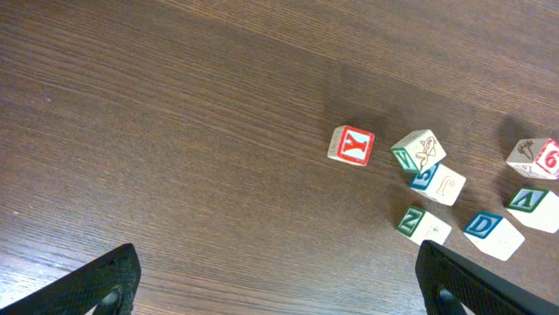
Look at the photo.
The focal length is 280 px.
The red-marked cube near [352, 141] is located 179 millimetres from the end effector's fingertips.
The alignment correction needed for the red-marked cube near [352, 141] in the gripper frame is 65 millimetres right and 26 millimetres down.
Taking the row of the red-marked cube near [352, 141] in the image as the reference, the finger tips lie below it.
